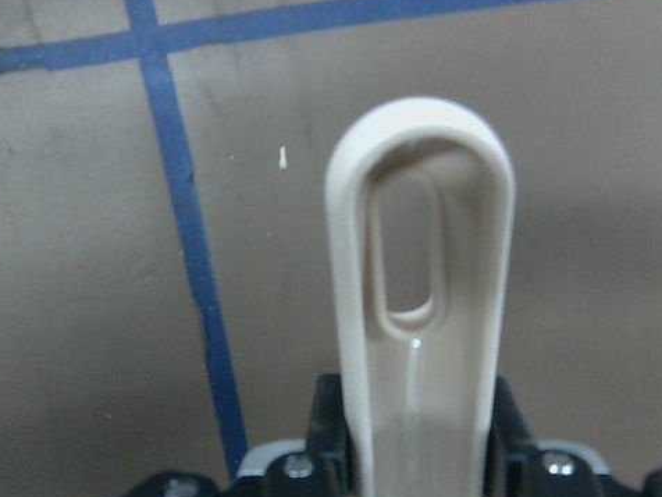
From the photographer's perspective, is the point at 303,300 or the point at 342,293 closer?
the point at 342,293

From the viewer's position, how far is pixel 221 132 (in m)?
0.238

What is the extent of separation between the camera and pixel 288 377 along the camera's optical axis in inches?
9.97

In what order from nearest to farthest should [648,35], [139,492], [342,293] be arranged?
[139,492]
[342,293]
[648,35]

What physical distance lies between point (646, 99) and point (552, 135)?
0.037 meters

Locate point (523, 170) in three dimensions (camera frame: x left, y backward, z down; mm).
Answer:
(-72, -238, -29)

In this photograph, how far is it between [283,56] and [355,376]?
140 millimetres

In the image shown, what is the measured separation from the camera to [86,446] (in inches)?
10.20

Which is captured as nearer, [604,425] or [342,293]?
[342,293]

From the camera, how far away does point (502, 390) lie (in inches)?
5.59

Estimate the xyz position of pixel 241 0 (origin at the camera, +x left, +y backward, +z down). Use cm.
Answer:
(3.1, -23.1, -8.7)

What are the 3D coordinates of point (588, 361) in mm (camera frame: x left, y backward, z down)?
(-101, -249, 44)

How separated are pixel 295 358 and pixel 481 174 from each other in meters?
0.140

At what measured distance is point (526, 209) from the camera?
0.240 m

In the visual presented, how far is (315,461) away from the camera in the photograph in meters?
0.112

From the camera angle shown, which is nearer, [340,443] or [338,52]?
[340,443]

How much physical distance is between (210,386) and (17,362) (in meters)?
0.073

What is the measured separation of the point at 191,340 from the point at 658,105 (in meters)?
0.196

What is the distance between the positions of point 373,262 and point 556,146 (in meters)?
0.124

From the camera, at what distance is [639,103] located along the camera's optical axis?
23.3cm

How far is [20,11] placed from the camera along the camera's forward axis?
0.233 m

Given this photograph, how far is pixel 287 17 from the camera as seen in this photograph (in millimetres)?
232

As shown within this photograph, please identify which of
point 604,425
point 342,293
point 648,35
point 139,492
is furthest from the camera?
point 604,425
